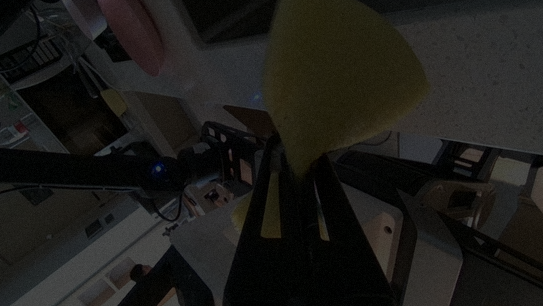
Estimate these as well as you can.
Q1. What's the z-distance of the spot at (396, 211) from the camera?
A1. About 421 mm

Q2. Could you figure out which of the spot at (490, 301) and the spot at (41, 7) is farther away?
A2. The spot at (41, 7)

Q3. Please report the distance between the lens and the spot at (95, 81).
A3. About 1266 mm

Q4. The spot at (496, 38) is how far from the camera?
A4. About 198 mm

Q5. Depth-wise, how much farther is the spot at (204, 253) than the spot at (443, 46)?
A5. About 132 mm

